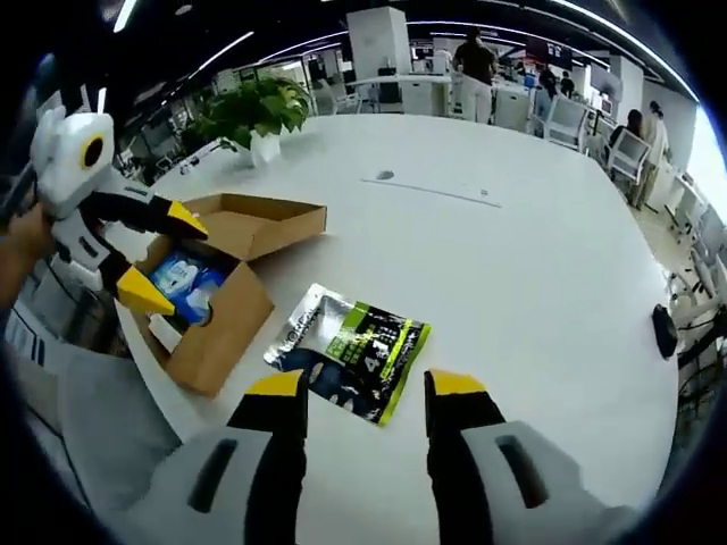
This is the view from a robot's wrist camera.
Looking at point <278, 257> and point <535, 378>, what sits nearer the lens is point <535, 378>.
The distance from point <181, 195> to point <494, 92> is 290 cm.
Of point <228, 157> and point <181, 195>, the one nearer the lens is point <181, 195>.
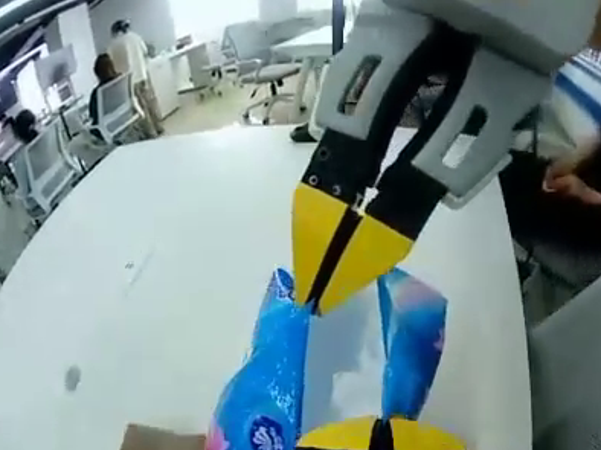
Looking at point <162, 101> and point <427, 211>, what sits nearer the lens is point <427, 211>.
The distance from point <301, 270> to point <162, 101> is 405 cm.
Of point <260, 278> and point <301, 270>, the one nearer the lens is point <301, 270>.
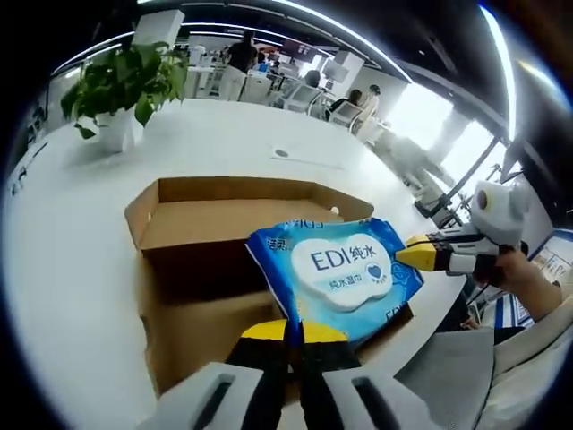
Looking at point <309, 287> and point <249, 140>, what sits nearer the lens is point <309, 287>.
The distance from point <144, 289> to point <351, 227> is 21 cm.
Of point <339, 128> and point <406, 168>, the one nearer the lens is point <339, 128>.
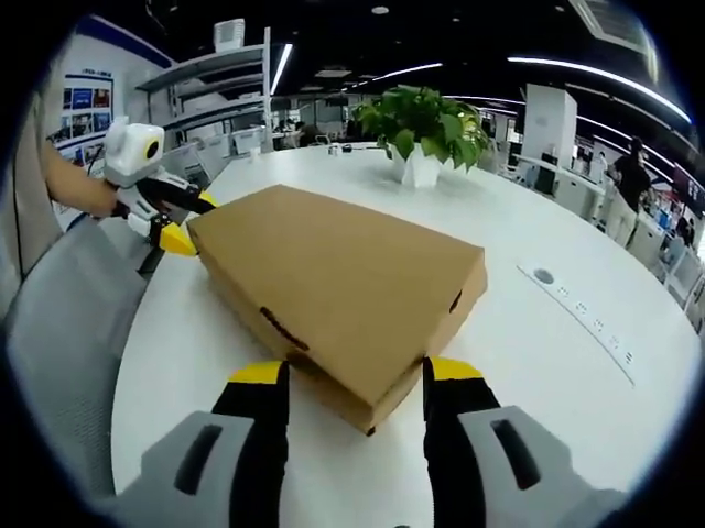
Looking at point <217, 176> and point <217, 88>, what sits nearer the lens is point <217, 176>.
The distance from point <391, 81> to point <217, 176> is 634 cm.
Of point <391, 81> and point <210, 345>, the one nearer the lens is point <210, 345>.
